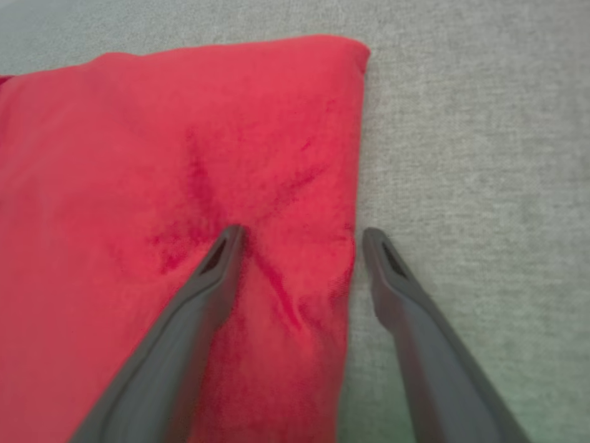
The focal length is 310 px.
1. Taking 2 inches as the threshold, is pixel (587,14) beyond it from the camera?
yes
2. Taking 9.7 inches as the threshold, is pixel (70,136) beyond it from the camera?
no
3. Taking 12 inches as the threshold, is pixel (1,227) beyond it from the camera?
no
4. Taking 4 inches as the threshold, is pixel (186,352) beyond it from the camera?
no
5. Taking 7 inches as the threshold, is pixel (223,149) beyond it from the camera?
no
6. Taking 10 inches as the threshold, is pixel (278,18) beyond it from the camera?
no
